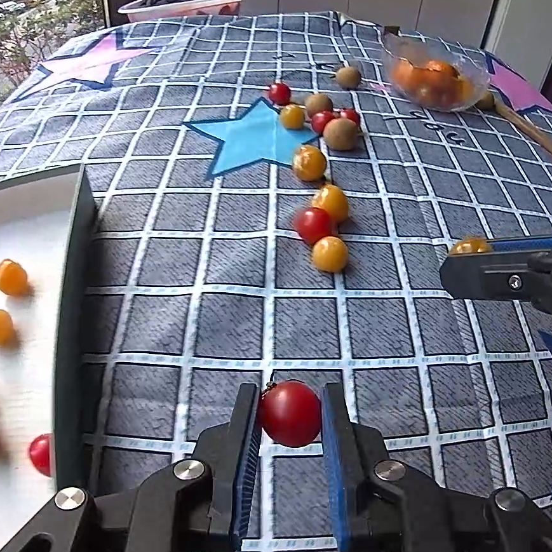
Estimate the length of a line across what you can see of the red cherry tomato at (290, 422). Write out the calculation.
Real size ~ 2.1 cm
Edge pixels: (290, 380), (290, 447)
Size in the image = 447 - 380 = 67 px
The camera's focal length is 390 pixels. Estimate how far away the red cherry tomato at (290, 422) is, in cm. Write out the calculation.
Depth = focal length * real size / size in the image = 390 * 2.1 / 67 = 12.2 cm
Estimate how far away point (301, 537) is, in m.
0.14
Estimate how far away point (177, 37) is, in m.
0.47
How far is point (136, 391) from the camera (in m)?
0.17
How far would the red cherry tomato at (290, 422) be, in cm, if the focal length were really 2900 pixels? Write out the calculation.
Depth = focal length * real size / size in the image = 2900 * 2.1 / 67 = 90.9 cm
